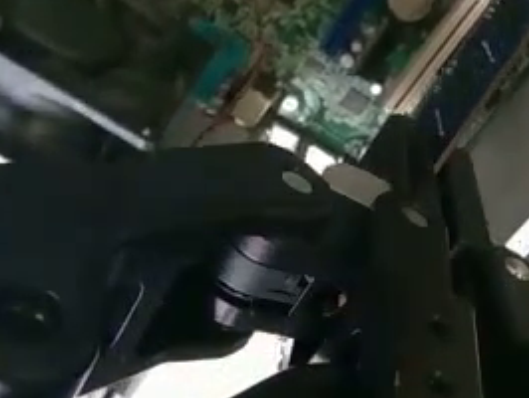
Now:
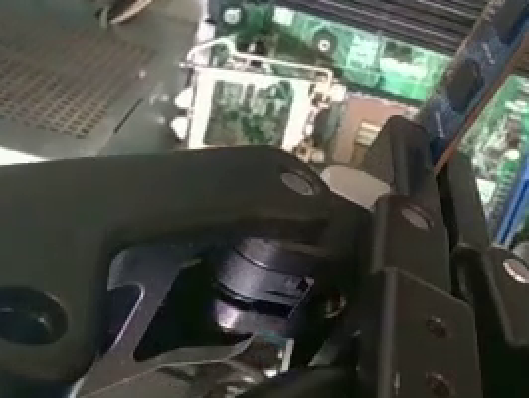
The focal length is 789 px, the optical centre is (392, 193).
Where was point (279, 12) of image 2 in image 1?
out of view
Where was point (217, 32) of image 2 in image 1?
out of view
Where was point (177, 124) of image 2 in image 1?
out of view
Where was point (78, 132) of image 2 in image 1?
out of view
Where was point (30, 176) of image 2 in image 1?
on the gripper
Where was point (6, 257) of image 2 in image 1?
on the gripper
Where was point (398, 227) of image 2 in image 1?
on the gripper
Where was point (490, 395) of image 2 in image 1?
on the gripper
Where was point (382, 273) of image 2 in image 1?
on the gripper
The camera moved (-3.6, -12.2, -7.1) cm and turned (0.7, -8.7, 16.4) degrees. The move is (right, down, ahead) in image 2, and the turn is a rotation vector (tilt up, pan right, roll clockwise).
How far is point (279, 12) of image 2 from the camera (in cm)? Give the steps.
Match in image 1: out of view, so can't triangulate
Estimated depth: about 35.8 cm
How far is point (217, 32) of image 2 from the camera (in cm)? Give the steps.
Match in image 1: out of view, so can't triangulate
Estimated depth: about 36.1 cm
